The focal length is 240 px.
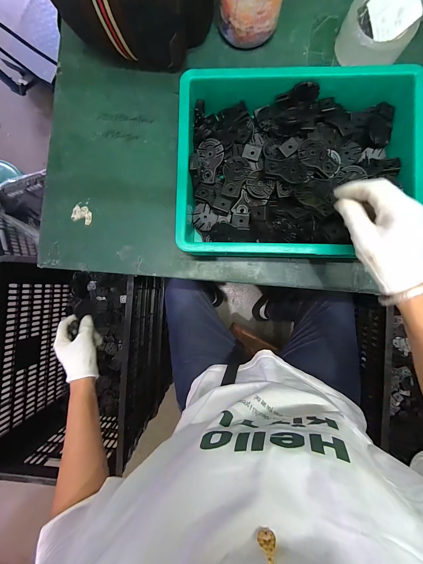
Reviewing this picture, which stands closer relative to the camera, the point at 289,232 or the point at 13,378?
the point at 289,232

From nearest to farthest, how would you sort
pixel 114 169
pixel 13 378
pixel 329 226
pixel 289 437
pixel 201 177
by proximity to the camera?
1. pixel 289 437
2. pixel 329 226
3. pixel 201 177
4. pixel 114 169
5. pixel 13 378

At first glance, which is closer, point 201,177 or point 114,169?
point 201,177

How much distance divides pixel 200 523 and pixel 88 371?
0.993 feet

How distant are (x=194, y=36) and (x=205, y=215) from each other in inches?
11.75

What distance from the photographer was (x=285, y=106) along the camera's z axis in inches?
14.53

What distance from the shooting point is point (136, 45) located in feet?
1.213

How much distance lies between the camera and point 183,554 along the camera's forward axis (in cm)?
18.4

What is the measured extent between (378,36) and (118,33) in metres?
0.398

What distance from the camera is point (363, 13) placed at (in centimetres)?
36.1

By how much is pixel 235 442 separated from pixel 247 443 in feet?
0.047

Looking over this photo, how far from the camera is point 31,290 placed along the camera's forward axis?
70.0cm

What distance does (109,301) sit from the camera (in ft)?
2.752

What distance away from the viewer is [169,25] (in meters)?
0.338

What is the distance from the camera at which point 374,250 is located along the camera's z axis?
260 mm

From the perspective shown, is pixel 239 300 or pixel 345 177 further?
pixel 239 300

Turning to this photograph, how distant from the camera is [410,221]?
9.71 inches

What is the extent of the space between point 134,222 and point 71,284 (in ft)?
1.883

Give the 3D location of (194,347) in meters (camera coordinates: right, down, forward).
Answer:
(-0.042, 0.162, 0.589)

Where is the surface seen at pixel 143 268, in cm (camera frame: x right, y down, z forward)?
(-12.2, -2.3, 42.5)

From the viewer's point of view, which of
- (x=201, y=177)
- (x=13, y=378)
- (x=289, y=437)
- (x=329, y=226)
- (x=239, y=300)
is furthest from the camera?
(x=239, y=300)

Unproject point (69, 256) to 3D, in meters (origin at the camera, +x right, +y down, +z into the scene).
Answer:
(-0.254, -0.045, 0.425)

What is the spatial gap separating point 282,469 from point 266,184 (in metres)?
0.347
